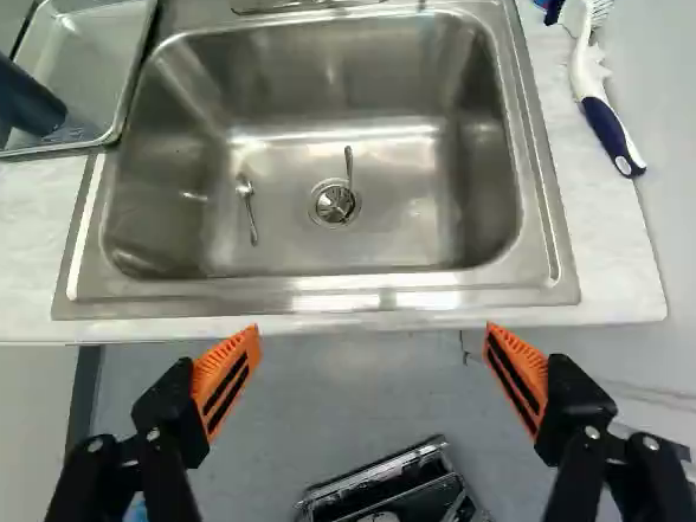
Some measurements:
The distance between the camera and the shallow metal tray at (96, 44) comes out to 0.467 metres.
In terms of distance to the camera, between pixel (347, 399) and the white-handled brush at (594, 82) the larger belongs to pixel (347, 399).
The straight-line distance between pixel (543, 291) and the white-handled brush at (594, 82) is 0.267 metres.
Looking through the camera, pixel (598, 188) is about 0.307 metres away.
